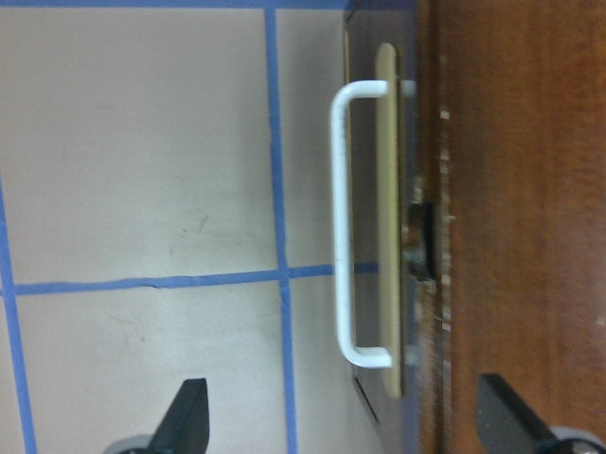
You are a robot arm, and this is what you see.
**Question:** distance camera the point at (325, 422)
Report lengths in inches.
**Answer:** 17.3

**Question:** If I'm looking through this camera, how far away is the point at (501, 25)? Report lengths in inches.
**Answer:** 7.8

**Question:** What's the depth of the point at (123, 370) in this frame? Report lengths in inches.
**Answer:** 16.0

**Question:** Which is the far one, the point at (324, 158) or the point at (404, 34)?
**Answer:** point at (324, 158)

